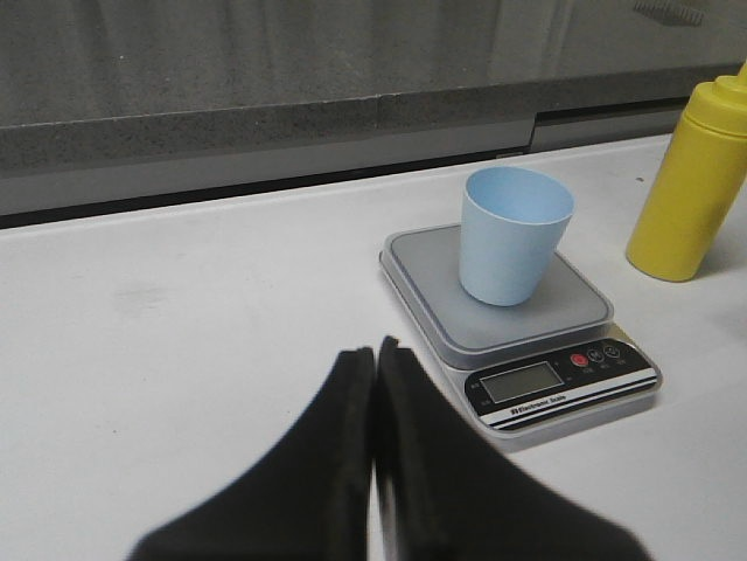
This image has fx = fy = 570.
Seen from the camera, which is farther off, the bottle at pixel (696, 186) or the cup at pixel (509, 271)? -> The bottle is the more distant one.
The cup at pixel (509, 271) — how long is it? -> About 10.2 centimetres, I think.
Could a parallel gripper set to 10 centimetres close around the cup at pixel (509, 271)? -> Yes
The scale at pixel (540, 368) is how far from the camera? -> The depth is 39.7 centimetres.
